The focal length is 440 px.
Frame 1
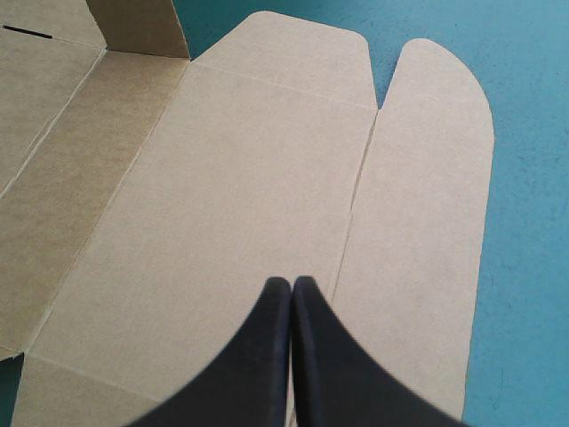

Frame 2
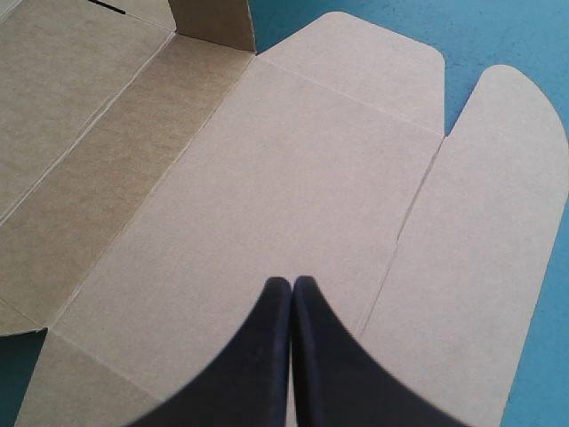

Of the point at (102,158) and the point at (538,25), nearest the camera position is the point at (102,158).
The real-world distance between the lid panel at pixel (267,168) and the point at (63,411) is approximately 0.218 m.
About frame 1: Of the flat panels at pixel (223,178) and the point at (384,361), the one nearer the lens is the point at (384,361).
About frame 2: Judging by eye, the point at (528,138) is 0.371 m from the camera.
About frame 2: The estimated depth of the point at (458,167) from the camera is 0.360 m.
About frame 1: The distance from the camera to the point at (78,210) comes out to 0.350 m.
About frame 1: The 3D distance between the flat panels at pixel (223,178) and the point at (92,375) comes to 0.169 m.
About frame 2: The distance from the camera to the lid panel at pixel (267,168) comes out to 0.363 m.
